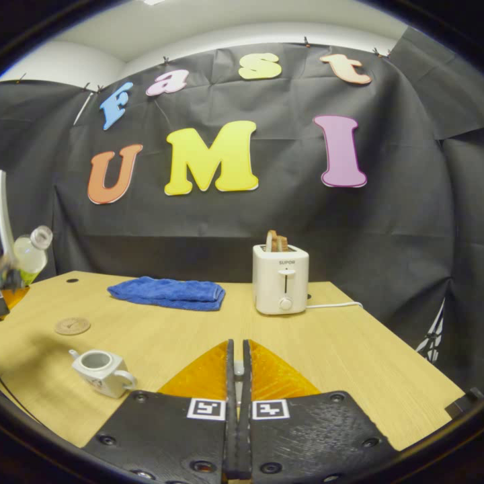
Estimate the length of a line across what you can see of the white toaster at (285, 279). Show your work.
Actual size ≈ 13.2 cm
Edge pixels: (252, 279), (307, 279)
Size in the image = 307 − 252 = 55 px
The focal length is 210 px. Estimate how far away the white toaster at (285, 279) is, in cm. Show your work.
Distance = focal length × actual size / size in the image = 210 × 13.2 / 55 = 50.4 cm
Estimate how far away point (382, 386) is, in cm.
18.8
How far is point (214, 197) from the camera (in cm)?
74.0
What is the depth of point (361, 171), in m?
0.596
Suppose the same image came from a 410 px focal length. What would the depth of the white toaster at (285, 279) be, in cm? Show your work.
Distance = focal length × actual size / size in the image = 410 × 13.2 / 55 = 98.4 cm
